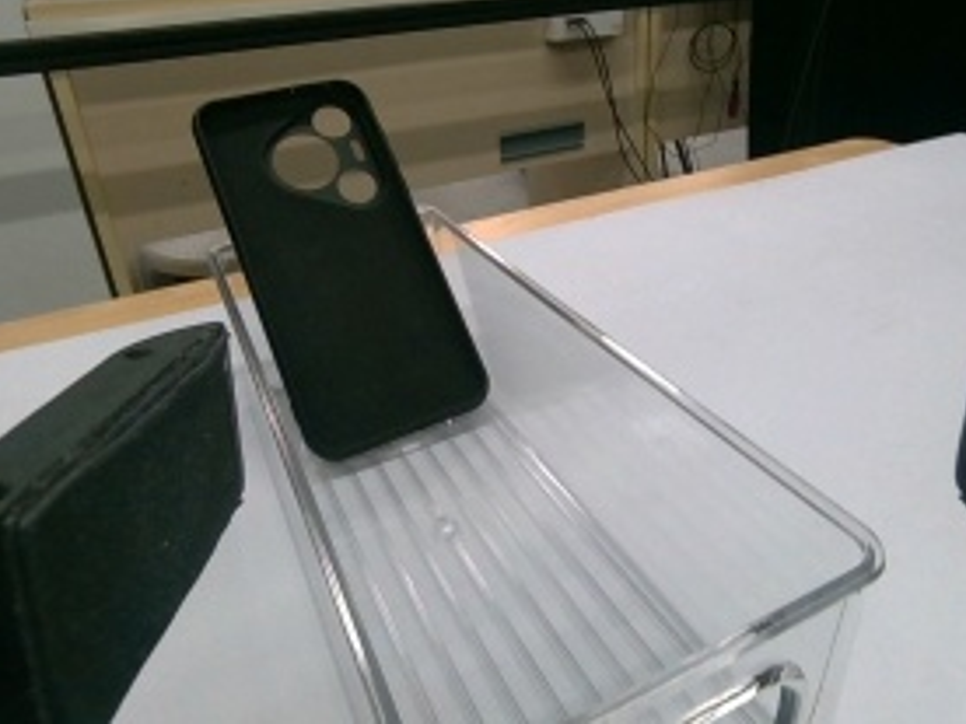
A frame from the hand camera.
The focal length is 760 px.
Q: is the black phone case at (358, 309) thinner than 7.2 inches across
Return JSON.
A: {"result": true}
